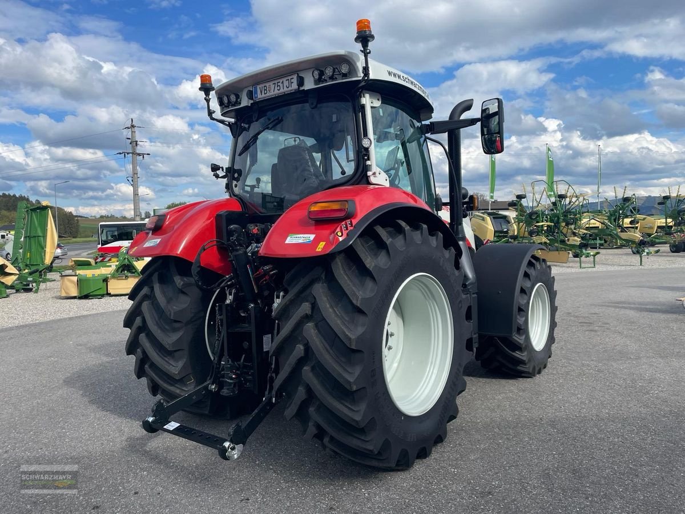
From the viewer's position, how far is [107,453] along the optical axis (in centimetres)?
323

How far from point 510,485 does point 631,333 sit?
472cm

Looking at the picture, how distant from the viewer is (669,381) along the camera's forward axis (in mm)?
4379

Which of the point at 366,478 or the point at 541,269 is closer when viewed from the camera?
the point at 366,478

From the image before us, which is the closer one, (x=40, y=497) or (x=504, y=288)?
(x=40, y=497)

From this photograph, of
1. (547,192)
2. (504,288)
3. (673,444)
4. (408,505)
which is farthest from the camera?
(547,192)

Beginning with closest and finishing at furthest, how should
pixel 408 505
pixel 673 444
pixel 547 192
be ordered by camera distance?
pixel 408 505 → pixel 673 444 → pixel 547 192

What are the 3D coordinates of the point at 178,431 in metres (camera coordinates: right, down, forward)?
(-0.89, 0.95, 2.75)

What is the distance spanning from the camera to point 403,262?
2.78 m

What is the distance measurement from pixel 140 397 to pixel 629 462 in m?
3.69

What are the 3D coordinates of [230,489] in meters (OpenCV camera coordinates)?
(-0.59, 1.23, 2.67)

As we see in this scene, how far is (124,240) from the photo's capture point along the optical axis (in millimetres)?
23812

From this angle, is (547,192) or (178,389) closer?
(178,389)

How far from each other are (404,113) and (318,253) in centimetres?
183

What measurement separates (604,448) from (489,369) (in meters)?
1.64

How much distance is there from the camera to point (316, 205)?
104 inches

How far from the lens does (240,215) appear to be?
3.54 m

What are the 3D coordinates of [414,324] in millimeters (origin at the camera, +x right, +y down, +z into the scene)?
(479, 449, 3352)

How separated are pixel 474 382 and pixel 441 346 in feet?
4.75

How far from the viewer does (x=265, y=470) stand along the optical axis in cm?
287

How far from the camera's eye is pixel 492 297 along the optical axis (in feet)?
14.0

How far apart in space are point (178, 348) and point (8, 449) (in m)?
1.40

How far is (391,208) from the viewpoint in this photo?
9.12ft
